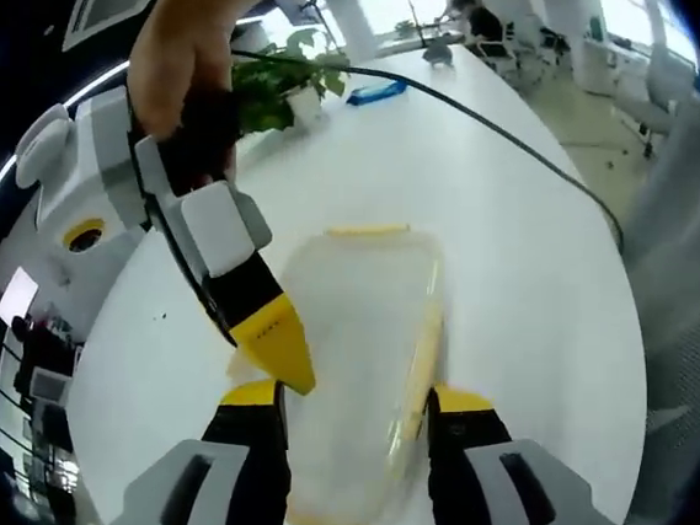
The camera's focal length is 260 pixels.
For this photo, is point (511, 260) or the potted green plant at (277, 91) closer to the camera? Point (511, 260).
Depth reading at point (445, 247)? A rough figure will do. Approx. 229 millimeters.
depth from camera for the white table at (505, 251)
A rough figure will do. Approx. 200 millimeters.
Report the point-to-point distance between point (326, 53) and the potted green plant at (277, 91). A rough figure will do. Approx. 175 millimeters.
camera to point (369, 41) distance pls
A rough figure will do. Approx. 3238 millimeters.
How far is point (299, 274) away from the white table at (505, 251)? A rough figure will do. Approx. 208 millimeters.
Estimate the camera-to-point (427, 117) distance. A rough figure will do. Approx. 425 millimeters.
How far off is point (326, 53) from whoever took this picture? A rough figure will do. Approx. 515 millimeters.
